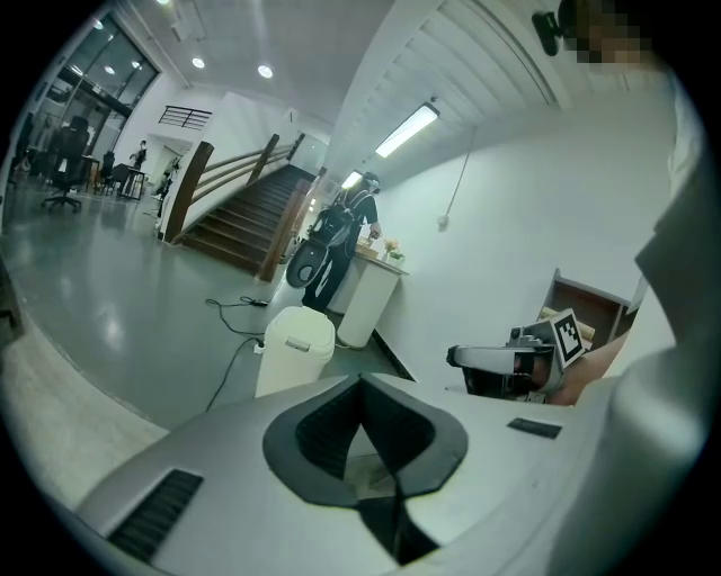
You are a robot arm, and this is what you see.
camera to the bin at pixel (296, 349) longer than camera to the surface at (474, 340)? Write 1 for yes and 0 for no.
0
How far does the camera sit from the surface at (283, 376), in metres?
around 0.462 m
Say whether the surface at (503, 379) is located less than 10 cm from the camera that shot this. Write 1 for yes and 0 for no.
0
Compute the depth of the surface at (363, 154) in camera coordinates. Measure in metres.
around 2.712 m
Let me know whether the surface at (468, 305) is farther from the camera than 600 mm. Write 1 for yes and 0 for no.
1
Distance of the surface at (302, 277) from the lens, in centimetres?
around 149.8 cm
